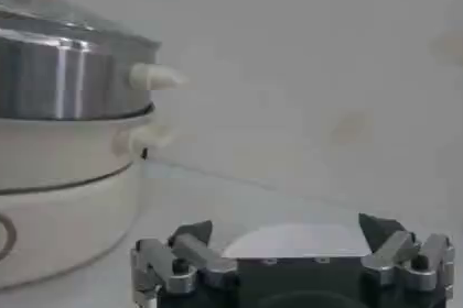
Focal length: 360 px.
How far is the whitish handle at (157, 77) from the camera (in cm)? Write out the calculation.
Physical span ≈ 5.0 cm
Opposite edges: (129, 77), (184, 77)
Span in pixels = 184 - 129 = 55 px
Depth = focal length × physical span / span in pixels = 360 × 5.0 / 55 = 32.7 cm
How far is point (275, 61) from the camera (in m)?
0.63
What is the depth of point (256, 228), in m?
0.50
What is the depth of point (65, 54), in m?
0.27
